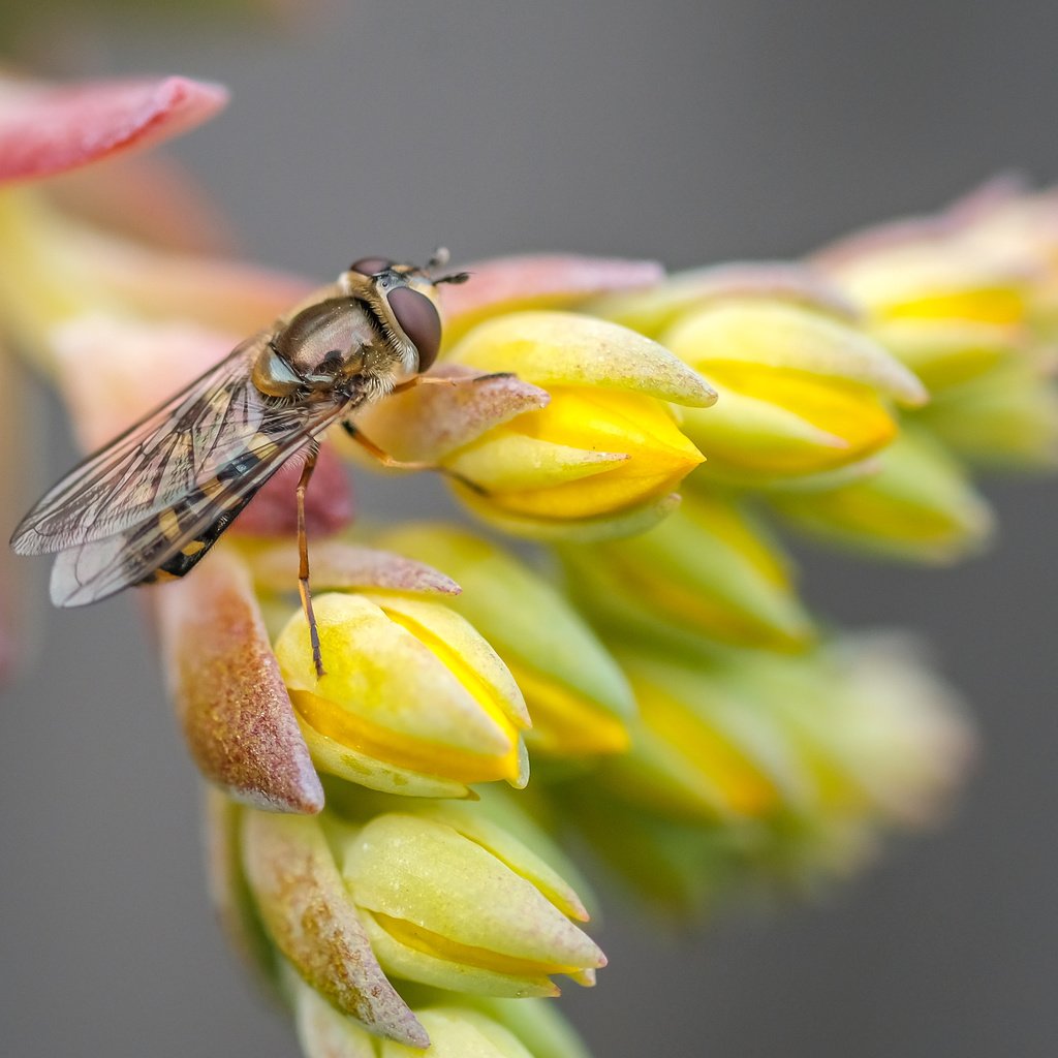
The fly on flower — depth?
~2.0 in
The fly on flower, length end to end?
~0.5 in
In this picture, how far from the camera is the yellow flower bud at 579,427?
~1.8 in
